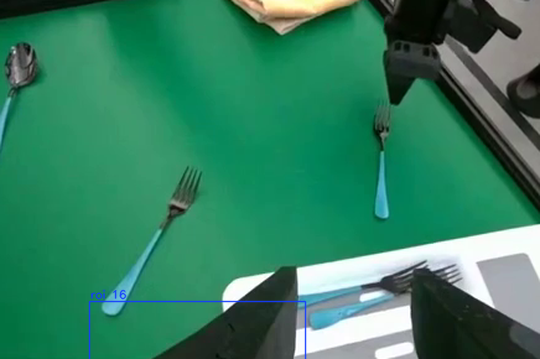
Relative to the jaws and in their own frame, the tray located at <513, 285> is 22 cm right, 19 cm down and 31 cm forward.
